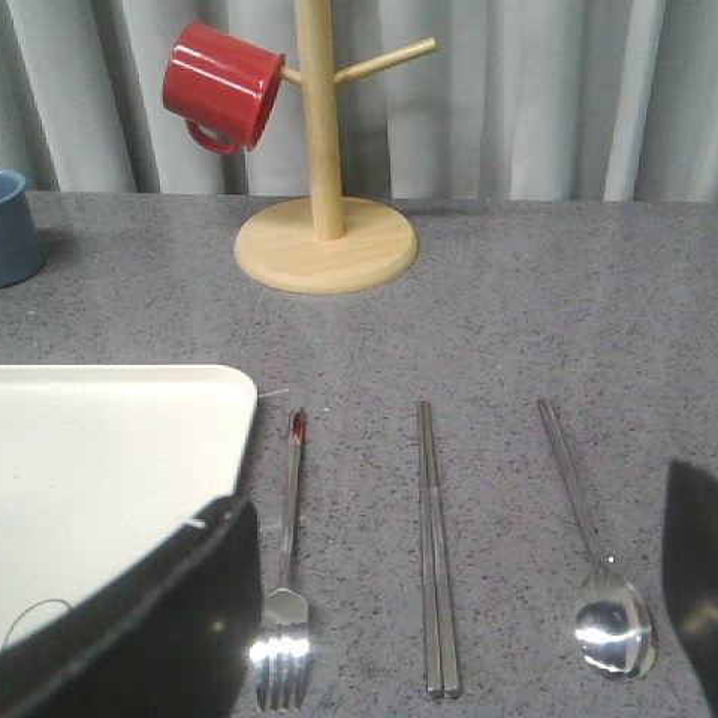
Distance from the fingertips to the fork at (281,646): twenty-five centimetres.
Relative to the gripper's fingertips, the spoon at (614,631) is positioned seven centimetres to the right, seventeen centimetres down and seventeen centimetres forward.
